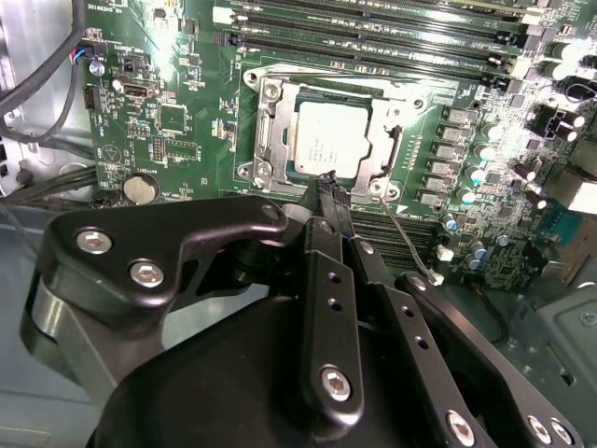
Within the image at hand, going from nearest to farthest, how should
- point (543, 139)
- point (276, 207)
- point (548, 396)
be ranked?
point (276, 207) → point (548, 396) → point (543, 139)

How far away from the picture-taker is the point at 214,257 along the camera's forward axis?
10.0cm

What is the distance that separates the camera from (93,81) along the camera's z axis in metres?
0.209

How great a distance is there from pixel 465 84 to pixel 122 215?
0.191m

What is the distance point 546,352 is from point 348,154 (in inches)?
6.10

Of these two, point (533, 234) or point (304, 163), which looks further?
point (533, 234)

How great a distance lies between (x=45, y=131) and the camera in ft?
0.789

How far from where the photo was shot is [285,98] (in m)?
0.202

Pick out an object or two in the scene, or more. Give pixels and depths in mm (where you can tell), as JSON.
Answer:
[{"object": "cpu cover", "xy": [269, 125], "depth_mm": 212}, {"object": "thin wire locking lever", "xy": [411, 247]}]

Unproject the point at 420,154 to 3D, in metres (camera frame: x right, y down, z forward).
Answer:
(0.074, -0.040, 0.221)

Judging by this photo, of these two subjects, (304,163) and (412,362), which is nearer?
(412,362)

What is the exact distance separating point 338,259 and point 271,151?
121mm

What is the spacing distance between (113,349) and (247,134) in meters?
0.171

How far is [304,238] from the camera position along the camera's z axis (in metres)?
0.117

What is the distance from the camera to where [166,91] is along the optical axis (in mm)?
211

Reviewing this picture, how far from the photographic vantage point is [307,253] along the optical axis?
105mm

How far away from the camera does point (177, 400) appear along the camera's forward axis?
5.7 cm

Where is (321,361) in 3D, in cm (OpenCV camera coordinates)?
(0.4, 2.6, 6.7)
